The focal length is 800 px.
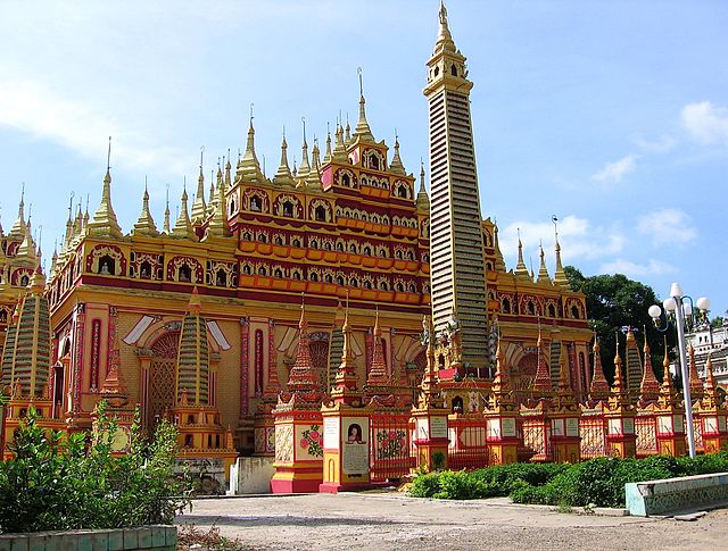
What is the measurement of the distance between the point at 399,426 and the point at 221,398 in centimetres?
1168

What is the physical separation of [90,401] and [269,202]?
11.5 m

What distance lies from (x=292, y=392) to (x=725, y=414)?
46.7ft

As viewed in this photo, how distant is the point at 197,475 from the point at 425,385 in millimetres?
8061

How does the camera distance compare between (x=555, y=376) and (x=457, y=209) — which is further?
(x=555, y=376)

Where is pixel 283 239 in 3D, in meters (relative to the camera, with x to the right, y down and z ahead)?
(-3.48, -1.58, 34.66)

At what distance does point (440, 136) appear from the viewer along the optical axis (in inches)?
1264

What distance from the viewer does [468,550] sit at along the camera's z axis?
923cm

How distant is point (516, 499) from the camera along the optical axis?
14992 mm

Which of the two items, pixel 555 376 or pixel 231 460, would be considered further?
pixel 555 376

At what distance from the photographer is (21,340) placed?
26.9 m

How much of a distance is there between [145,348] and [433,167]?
43.6ft

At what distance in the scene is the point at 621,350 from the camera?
5375cm

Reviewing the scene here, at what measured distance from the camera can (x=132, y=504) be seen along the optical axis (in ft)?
27.8

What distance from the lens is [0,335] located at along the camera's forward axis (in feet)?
116

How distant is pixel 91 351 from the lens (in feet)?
94.0

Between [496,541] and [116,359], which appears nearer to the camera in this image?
[496,541]

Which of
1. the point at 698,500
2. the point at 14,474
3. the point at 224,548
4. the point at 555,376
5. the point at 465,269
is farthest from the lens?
the point at 555,376

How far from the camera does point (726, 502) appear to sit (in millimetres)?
14008

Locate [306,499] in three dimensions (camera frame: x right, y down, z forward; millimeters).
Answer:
(-1299, 5067, 18078)

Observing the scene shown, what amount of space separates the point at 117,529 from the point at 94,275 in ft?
77.7

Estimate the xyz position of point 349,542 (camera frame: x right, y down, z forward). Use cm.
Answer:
(-18, 338, 1011)

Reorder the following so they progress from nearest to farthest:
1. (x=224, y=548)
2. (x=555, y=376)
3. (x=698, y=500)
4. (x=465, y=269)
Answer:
1. (x=224, y=548)
2. (x=698, y=500)
3. (x=465, y=269)
4. (x=555, y=376)
